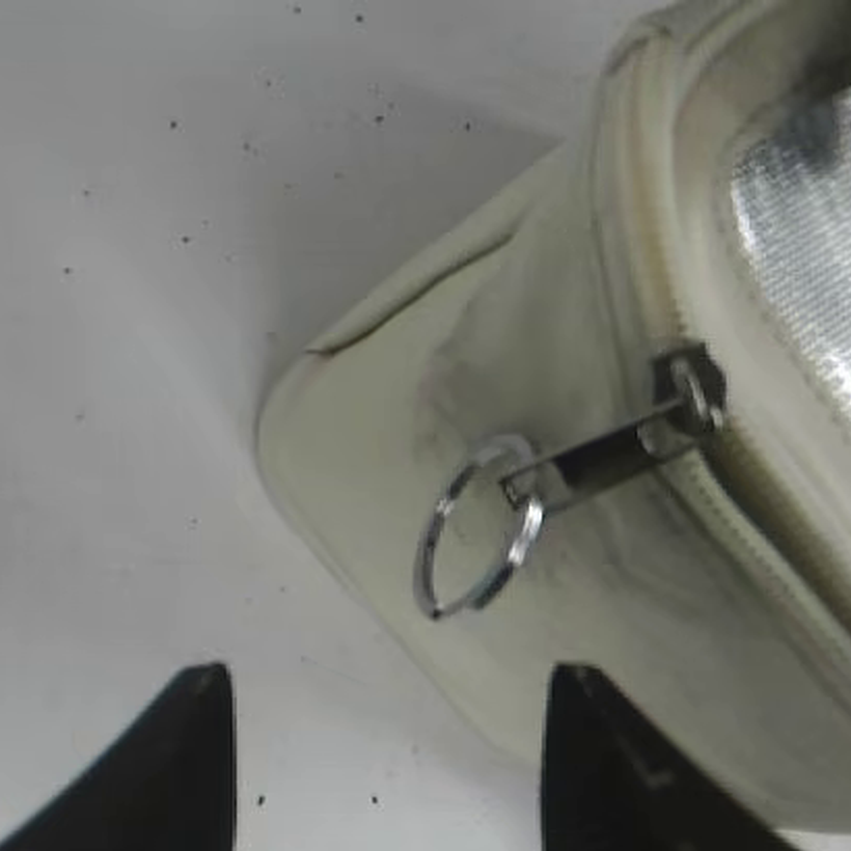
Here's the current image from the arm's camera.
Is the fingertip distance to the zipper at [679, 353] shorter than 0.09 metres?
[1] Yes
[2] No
1
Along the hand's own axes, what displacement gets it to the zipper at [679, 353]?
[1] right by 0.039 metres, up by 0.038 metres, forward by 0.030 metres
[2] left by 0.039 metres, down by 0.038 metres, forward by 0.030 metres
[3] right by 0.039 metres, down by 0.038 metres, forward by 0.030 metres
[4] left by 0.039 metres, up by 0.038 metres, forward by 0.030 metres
1
